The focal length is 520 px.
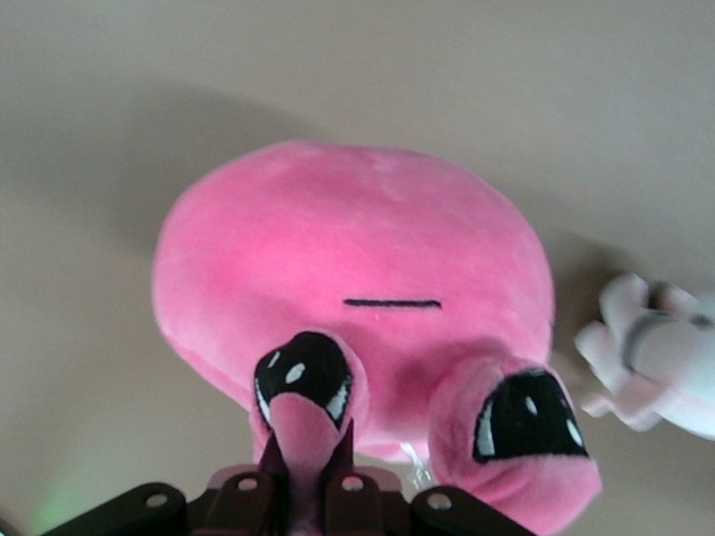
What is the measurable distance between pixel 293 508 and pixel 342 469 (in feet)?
0.05

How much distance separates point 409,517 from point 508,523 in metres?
0.02

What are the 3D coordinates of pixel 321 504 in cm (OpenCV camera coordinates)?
(-0.9, 5.8, 12.5)

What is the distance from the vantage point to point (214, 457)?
0.56 m

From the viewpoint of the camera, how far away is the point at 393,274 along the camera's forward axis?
19.8 centimetres

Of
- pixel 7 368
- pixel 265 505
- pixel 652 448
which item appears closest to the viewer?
pixel 265 505

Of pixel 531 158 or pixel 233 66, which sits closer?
pixel 233 66

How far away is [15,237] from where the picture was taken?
463mm

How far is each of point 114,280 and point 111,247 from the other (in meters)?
0.03

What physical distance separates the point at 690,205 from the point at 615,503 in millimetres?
357

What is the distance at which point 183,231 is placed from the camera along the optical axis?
0.21 metres

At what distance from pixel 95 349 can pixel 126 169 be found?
0.19m

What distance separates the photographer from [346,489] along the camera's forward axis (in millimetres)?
116

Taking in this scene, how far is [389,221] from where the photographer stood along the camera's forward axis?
8.22 inches

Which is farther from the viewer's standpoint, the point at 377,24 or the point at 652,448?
the point at 652,448

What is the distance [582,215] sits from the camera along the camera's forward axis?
47.4 centimetres

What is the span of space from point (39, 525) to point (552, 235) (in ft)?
2.15

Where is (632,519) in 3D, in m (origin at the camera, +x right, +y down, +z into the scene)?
(0.326, 0.298, 0.615)

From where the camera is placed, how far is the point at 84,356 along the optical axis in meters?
0.51

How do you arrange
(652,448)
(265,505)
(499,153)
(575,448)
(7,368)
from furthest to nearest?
(652,448) > (7,368) > (499,153) > (575,448) > (265,505)

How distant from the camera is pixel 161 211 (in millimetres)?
460

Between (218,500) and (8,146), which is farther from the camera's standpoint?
(8,146)

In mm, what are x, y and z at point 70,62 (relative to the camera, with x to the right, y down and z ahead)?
(-232, -166, 410)
